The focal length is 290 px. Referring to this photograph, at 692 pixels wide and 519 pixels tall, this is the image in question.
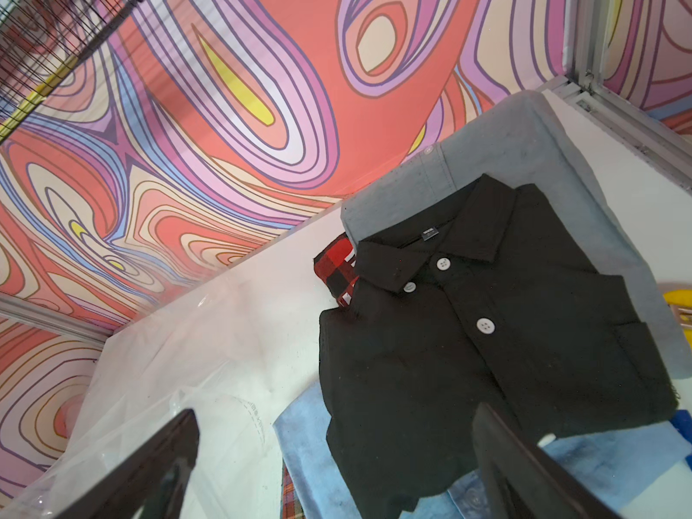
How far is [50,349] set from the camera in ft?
2.354

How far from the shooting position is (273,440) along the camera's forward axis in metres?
0.391

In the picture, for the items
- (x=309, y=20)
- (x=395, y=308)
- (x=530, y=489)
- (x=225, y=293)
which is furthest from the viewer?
(x=225, y=293)

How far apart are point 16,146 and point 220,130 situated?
31.9cm

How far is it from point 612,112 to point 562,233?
28.1 centimetres

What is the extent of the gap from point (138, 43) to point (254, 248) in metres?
0.385

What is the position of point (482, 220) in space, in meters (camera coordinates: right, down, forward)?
(0.134, -0.035, 0.288)

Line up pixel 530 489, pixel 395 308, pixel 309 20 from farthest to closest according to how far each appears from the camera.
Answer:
pixel 309 20 > pixel 395 308 > pixel 530 489

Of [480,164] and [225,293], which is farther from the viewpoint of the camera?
[225,293]

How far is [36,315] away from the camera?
0.701 m

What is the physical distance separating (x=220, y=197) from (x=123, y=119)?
179 millimetres

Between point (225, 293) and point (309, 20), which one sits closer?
point (309, 20)

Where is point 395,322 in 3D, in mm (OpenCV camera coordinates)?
(44, 54, 265)

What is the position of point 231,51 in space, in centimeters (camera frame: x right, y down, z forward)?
(-16.1, -27.2, 40.4)

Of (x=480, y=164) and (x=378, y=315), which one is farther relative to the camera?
(x=480, y=164)

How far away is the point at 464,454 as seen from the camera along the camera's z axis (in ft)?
0.597

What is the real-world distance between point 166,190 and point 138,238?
147mm

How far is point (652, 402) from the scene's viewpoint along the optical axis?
164 millimetres

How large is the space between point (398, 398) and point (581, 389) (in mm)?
114

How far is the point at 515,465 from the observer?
0.072 m

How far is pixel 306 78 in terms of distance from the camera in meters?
0.440

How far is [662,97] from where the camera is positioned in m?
0.384

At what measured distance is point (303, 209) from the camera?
2.006 feet
